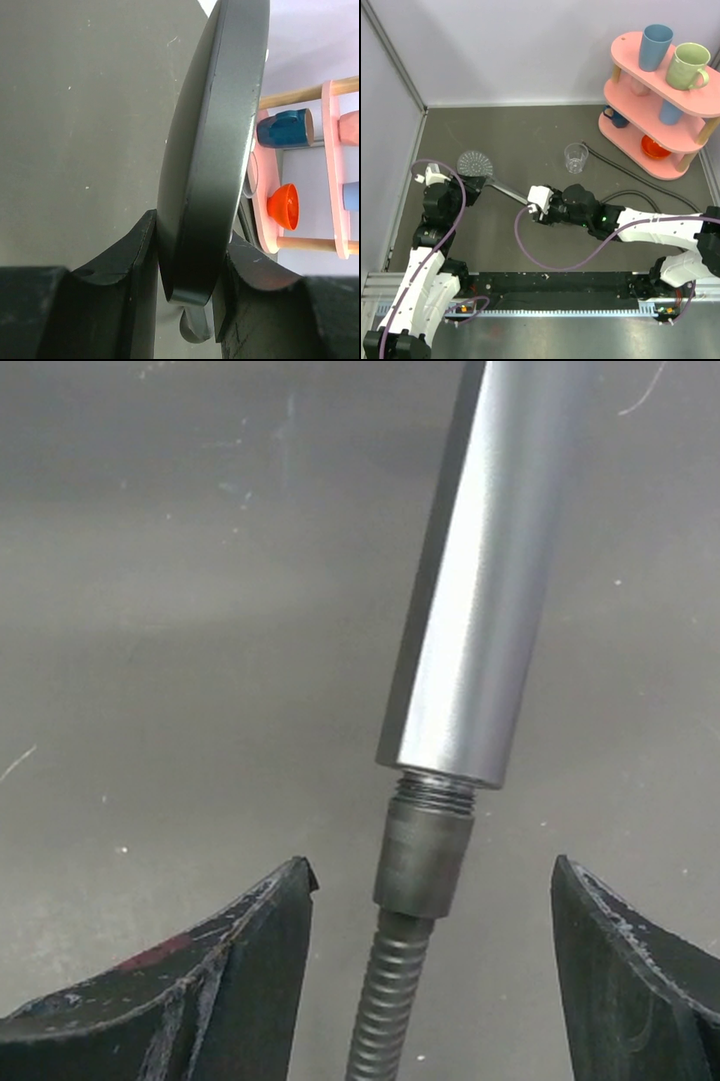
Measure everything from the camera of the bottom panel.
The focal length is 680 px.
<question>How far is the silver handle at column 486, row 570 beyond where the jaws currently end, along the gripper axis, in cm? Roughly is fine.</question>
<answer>6 centimeters</answer>
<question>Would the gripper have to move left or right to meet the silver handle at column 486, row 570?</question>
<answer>right</answer>
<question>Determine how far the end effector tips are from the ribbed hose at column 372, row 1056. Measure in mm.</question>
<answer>54 millimeters</answer>
